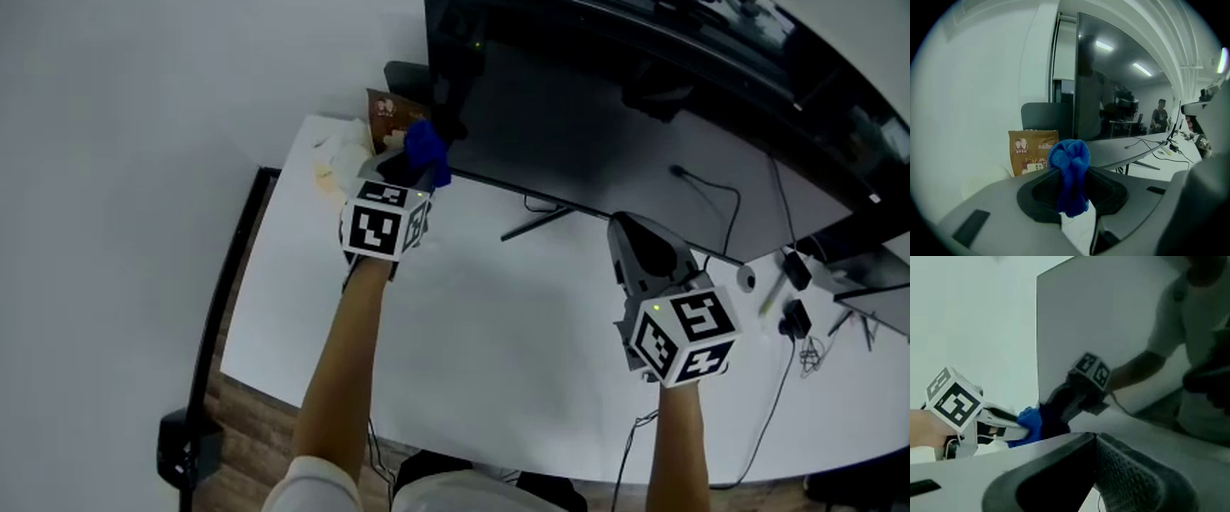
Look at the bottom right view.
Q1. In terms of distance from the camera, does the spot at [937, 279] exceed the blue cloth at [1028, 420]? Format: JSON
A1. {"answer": true}

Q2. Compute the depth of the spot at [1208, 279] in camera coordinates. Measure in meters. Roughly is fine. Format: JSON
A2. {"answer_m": 0.10}

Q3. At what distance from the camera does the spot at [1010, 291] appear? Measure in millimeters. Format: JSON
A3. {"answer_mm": 906}

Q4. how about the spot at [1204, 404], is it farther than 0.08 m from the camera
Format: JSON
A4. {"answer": true}

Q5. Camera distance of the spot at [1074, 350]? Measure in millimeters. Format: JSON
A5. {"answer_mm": 257}

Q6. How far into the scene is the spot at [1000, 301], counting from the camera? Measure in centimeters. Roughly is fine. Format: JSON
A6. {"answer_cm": 105}

